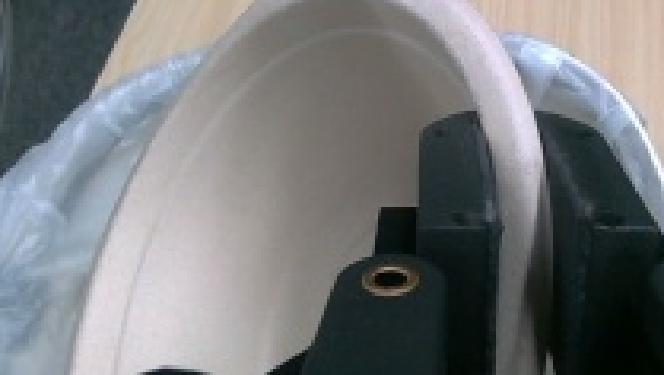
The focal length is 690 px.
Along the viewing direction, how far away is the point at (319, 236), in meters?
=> about 0.185 m
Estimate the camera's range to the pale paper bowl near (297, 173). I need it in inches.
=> about 7.1 in
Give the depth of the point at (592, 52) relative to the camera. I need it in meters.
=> about 0.484 m
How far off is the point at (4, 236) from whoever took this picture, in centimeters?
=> about 22.6 cm
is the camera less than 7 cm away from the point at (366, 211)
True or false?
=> false
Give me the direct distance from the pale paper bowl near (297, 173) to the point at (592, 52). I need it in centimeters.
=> about 37.8 cm
